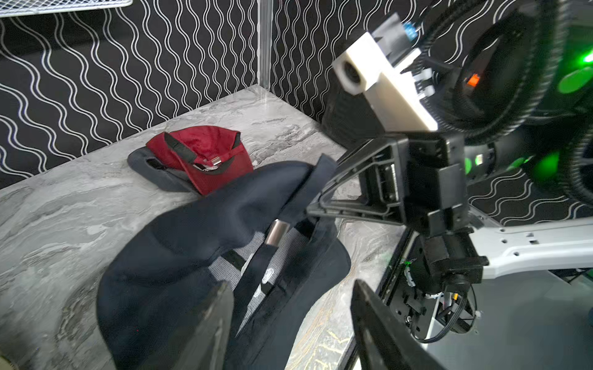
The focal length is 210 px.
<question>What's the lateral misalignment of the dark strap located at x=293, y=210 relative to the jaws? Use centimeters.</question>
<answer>right: 0.1</answer>
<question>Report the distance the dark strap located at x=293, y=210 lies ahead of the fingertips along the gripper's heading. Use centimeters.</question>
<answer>7.6</answer>
